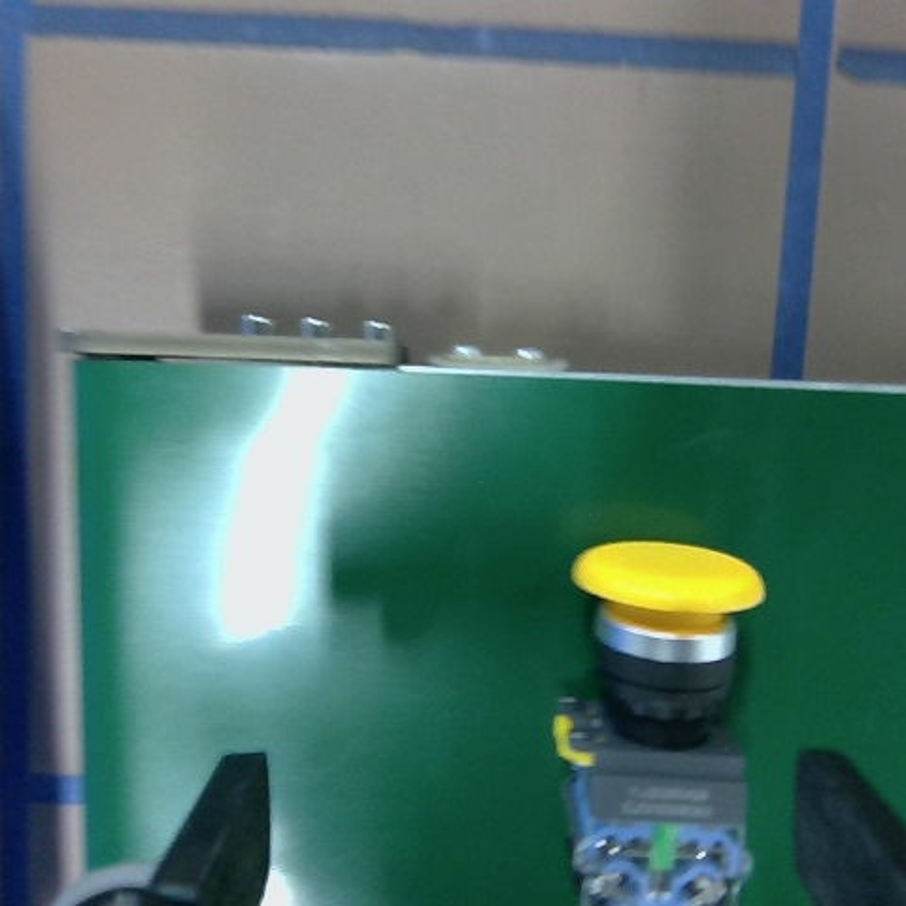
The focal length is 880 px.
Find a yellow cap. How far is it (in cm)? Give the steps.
Pixel: (667, 586)
Edge pixels: (572, 578), (763, 595)
Span in pixels = sqrt((763 - 572)^2 + (595 - 578)^2) = 192 px
True span: about 4.8 cm
Distance from the camera = focal length * true span / span in pixels = 880 * 4.8 / 192 = 22.0 cm
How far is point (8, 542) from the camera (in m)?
0.295
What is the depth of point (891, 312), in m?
0.293
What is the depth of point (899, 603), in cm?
23.1
